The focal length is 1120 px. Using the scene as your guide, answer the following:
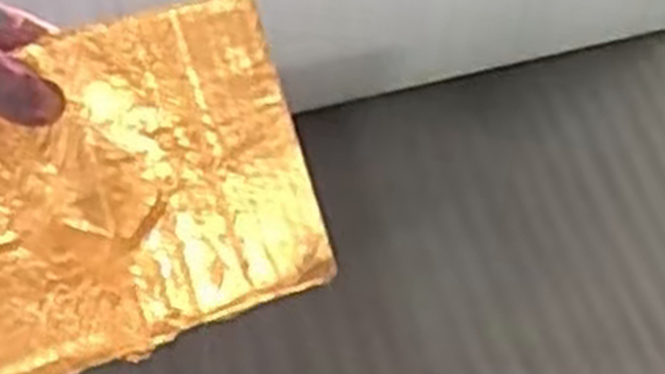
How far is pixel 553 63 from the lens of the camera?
1576 millimetres

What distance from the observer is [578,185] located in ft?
4.806

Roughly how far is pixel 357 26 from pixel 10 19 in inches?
39.31

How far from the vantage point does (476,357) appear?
4.448 ft

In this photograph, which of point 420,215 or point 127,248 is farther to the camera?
point 420,215

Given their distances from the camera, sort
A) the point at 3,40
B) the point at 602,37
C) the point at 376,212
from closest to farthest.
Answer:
the point at 3,40, the point at 376,212, the point at 602,37

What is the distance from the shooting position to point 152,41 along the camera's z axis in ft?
1.599

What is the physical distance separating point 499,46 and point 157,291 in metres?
1.091

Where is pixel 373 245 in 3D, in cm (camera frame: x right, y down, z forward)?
(5.1, 7.3, 139.7)

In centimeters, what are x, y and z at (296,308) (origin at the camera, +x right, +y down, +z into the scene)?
(-4.5, 15.1, 139.2)

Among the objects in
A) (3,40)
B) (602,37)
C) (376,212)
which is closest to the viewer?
(3,40)

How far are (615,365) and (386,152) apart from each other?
385 millimetres

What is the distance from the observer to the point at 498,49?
4.991ft

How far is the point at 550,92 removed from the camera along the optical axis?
1.531 meters

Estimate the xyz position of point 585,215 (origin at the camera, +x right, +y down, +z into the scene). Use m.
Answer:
(0.325, 0.037, 1.446)

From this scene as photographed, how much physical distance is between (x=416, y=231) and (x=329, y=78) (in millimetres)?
256

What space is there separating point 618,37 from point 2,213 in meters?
1.245

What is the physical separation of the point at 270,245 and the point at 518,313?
905 mm

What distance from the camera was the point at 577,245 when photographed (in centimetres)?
143.0

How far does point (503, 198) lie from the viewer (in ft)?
4.703

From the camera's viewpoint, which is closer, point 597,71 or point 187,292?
point 187,292

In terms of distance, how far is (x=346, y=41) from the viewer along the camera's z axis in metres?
1.465

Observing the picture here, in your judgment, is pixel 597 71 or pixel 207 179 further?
pixel 597 71
